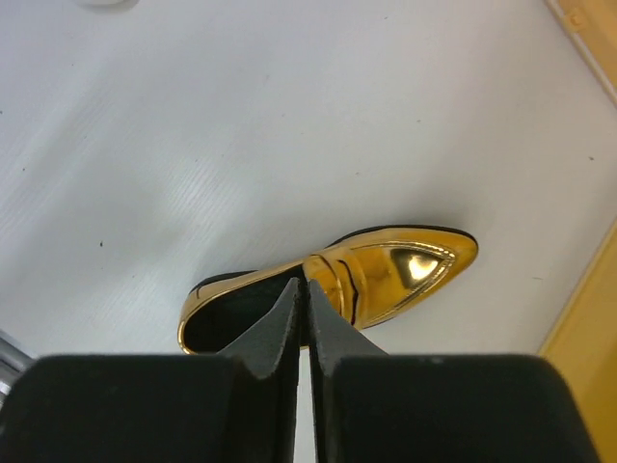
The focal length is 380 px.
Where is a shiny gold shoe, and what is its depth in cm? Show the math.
Location: (373, 274)
Opposite edges: (178, 337), (476, 243)
Size in pixels = sqrt((476 - 178)^2 + (337 - 243)^2) = 312 px
Real size: about 27.4 cm
Distance = focal length * real size / size in pixels = 380 * 27.4 / 312 = 33.4 cm
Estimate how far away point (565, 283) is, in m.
0.415
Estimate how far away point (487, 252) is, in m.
0.407
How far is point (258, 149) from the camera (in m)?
0.385
